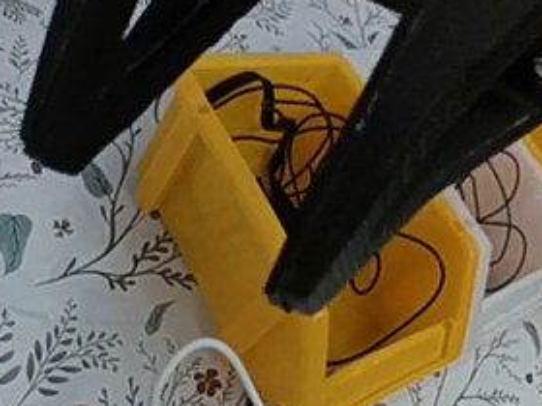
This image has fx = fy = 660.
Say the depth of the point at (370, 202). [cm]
8.5
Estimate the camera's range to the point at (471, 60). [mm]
80
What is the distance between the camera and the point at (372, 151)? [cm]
8.4
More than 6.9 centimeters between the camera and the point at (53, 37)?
yep
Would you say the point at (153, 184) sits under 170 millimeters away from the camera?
nope
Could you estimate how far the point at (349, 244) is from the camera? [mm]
87
